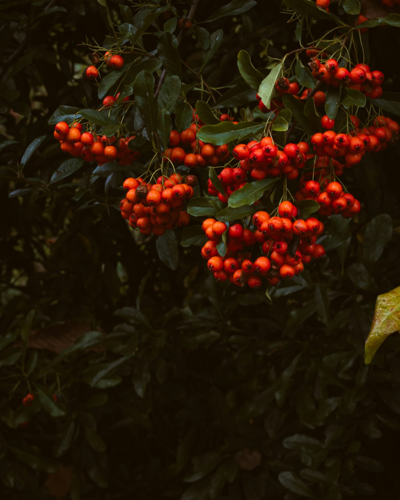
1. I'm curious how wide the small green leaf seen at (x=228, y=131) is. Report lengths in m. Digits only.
0.009
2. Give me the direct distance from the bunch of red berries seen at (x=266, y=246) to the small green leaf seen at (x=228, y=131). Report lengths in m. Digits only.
0.055
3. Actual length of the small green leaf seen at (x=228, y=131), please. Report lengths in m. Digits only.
0.030
